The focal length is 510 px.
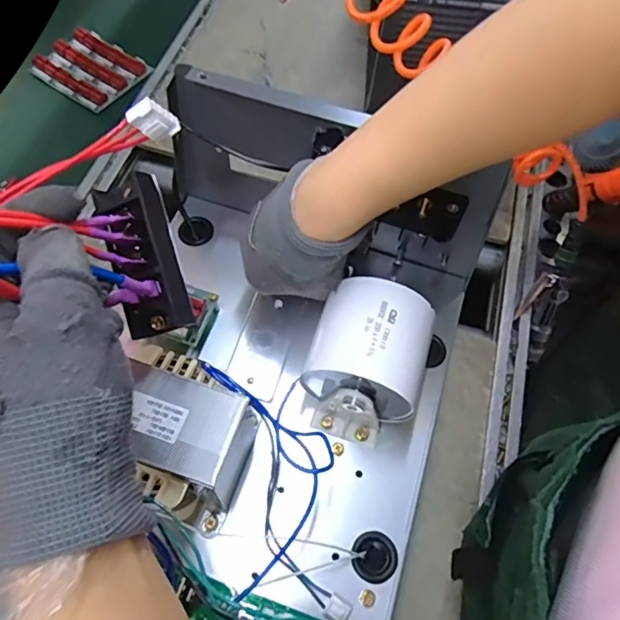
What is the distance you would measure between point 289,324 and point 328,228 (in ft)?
0.44

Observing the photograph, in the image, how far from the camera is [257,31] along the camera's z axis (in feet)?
3.07

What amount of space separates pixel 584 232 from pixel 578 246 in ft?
0.13

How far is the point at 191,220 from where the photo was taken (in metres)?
0.45

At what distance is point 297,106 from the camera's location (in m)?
0.33

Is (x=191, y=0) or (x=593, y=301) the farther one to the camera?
(x=593, y=301)

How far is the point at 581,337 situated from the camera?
1.46 meters

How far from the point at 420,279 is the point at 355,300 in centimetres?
13.9

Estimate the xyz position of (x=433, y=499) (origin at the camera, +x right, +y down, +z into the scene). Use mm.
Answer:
(143, 219, 595)

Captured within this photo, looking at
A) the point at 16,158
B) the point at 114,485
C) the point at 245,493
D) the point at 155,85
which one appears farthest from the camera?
the point at 155,85

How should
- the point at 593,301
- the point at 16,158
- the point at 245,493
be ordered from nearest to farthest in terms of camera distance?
the point at 245,493 < the point at 16,158 < the point at 593,301

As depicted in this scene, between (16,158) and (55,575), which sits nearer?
(55,575)

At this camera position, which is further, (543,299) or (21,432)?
(543,299)

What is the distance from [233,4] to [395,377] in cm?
89.4

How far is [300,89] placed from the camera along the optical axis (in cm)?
91.4

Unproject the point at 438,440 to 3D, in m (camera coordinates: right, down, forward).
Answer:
(0.160, 0.161, 0.638)

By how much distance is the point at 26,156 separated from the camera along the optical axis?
2.629 feet

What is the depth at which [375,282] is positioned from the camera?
0.34 m

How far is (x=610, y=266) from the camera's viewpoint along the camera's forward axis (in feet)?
4.47

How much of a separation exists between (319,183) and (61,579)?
22.1 cm

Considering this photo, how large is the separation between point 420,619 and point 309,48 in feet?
2.86

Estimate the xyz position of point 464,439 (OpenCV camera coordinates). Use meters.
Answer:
(0.191, 0.160, 0.636)

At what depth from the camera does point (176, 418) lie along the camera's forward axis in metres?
0.29
